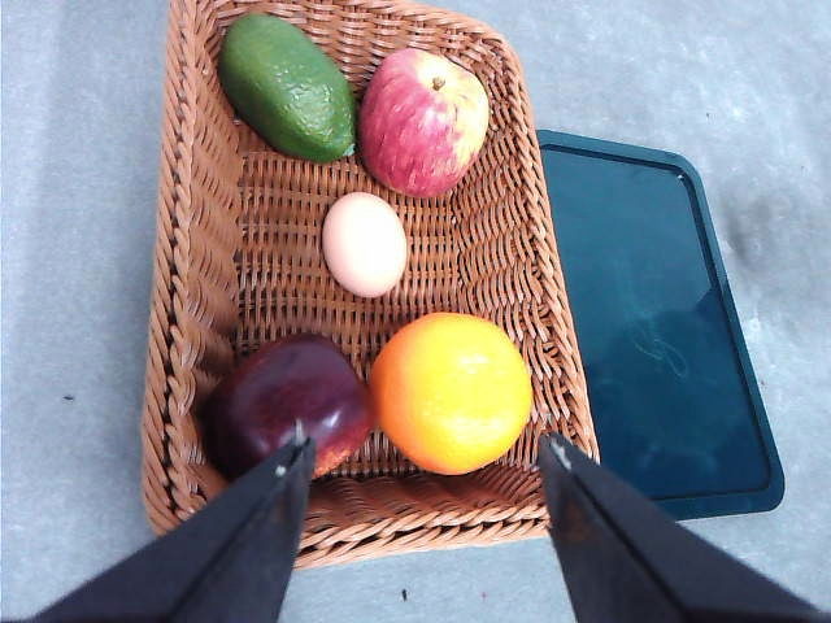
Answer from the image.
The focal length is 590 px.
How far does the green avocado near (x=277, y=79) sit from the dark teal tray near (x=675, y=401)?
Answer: About 31.1 centimeters
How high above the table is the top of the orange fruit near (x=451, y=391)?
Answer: About 7.5 centimeters
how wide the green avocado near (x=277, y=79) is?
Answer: About 5.4 centimeters
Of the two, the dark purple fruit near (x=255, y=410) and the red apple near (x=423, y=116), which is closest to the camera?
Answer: The dark purple fruit
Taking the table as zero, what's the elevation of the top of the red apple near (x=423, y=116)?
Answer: About 8.2 centimeters
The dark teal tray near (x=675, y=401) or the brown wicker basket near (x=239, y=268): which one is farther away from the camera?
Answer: The dark teal tray
